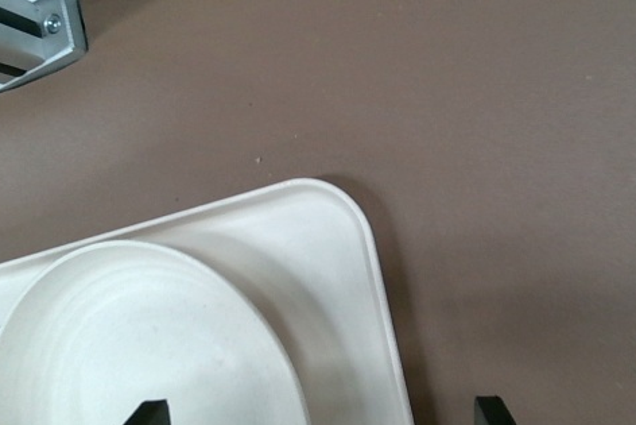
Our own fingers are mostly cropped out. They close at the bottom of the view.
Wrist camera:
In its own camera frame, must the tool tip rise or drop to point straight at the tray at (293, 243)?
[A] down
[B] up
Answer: [B]
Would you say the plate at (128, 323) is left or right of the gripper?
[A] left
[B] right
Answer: [A]
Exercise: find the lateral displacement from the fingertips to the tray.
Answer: 0.020 m to the left
